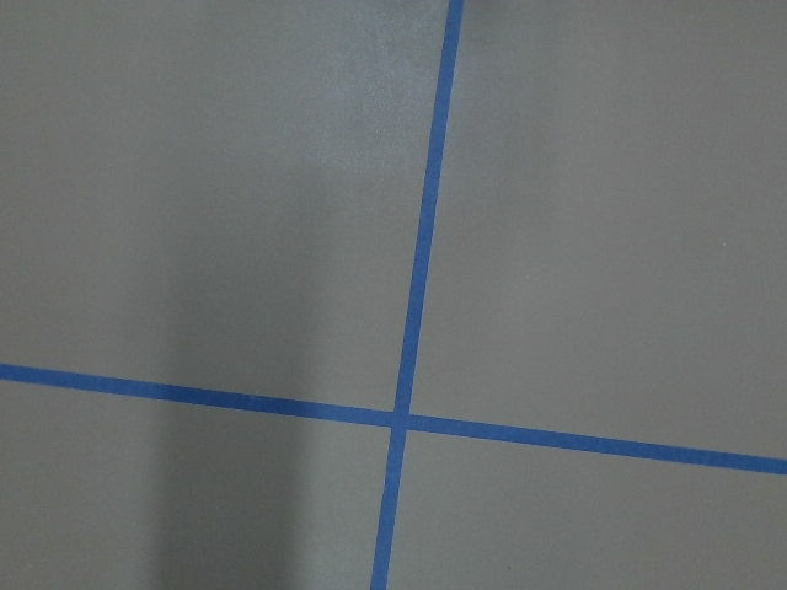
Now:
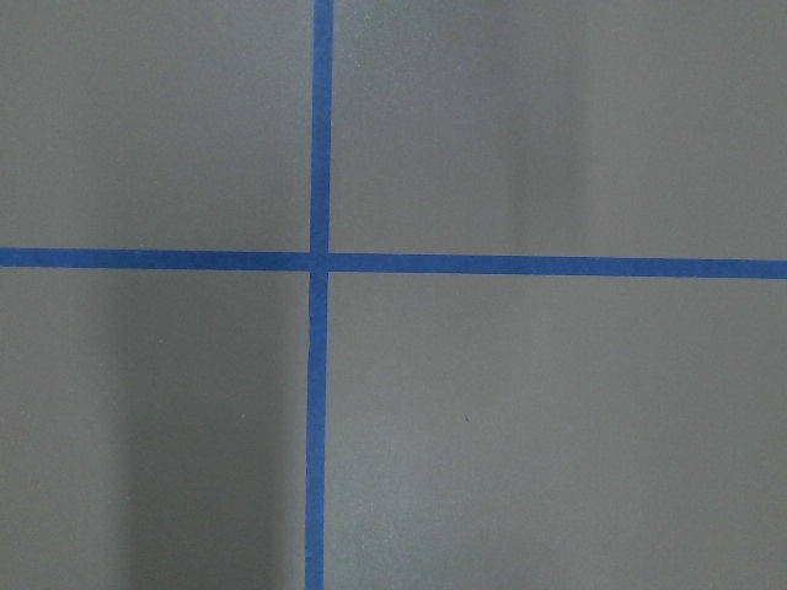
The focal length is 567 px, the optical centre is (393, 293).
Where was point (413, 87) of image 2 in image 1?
[490, 288]
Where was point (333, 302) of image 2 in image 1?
[407, 455]
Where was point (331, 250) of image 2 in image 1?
[410, 411]
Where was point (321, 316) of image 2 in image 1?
[396, 466]
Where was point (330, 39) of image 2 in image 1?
[428, 243]
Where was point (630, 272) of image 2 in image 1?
[651, 455]
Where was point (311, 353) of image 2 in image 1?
[384, 496]
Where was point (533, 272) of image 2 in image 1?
[573, 447]
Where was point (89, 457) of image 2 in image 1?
[182, 569]
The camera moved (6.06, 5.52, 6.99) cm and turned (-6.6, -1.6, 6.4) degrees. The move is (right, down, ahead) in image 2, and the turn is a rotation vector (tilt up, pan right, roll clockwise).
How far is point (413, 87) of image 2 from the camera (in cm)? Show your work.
Same point in image 1: (490, 288)
Lens distortion: small
With the camera's turn undone = (490, 288) rotated by (6.6, 1.6, -6.4) degrees = (502, 210)
Parallax in y = 210 - 87 = 123 px
Pixels from centre = 210 - 293 = -83 px
Depth = (focal length * move down - pixels from centre * move ahead) / parallax = (567 * 5.52 - (-83) * 6.99) / 123 = (3129.84 - (-580.17)) / 123 = 3710.01 / 123 = 30.2 cm
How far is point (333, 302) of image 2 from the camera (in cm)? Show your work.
Same point in image 1: (407, 455)
Lens distortion: small
With the camera's turn undone = (407, 455) rotated by (6.6, 1.6, -6.4) degrees = (436, 383)
Parallax in x = 436 - 333 = 103 px
Pixels from centre = 436 - 393 = 43 px
Depth = (focal length * move right - pixels from centre * move ahead) / parallax = (567 * 6.06 - 43 * 6.99) / 103 = (3436.02 - 300.57) / 103 = 3135.45 / 103 = 30.4 cm
